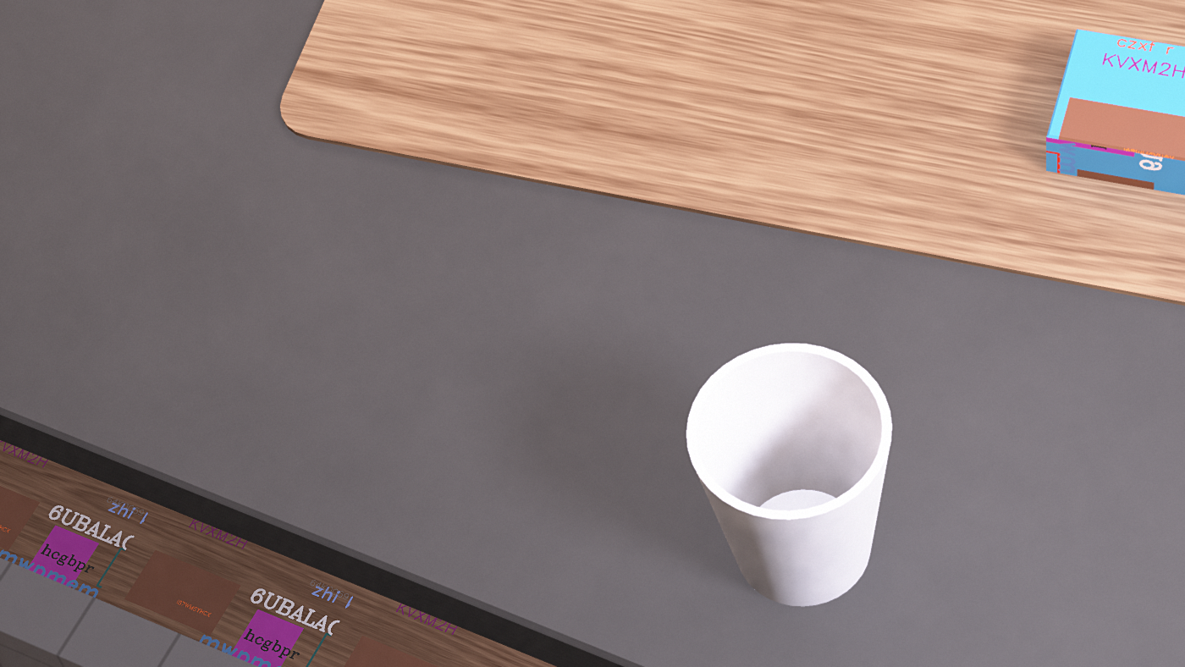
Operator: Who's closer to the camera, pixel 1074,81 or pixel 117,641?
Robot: Pixel 117,641
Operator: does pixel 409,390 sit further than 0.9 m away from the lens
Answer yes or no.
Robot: Yes
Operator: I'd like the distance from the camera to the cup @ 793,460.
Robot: 1.105 m
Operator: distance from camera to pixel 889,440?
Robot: 1.037 m
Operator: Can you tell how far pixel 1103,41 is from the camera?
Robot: 1.183 m
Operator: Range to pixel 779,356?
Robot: 1.063 m
